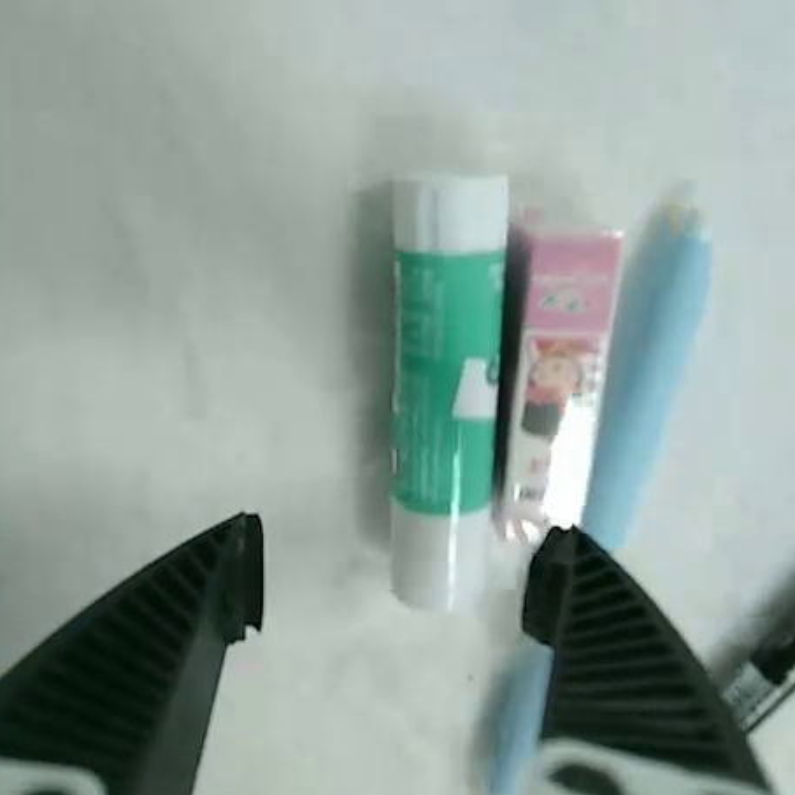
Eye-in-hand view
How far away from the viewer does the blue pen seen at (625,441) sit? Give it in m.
Approximately 0.166 metres
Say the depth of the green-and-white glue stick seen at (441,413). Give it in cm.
Approximately 15.2 centimetres
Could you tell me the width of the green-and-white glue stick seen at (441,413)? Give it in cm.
Approximately 2.0 centimetres
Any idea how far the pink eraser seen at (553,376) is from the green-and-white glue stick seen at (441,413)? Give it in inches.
Approximately 0.9 inches
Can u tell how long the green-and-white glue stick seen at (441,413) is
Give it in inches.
Approximately 3.6 inches
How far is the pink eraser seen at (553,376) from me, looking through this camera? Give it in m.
Approximately 0.155 metres
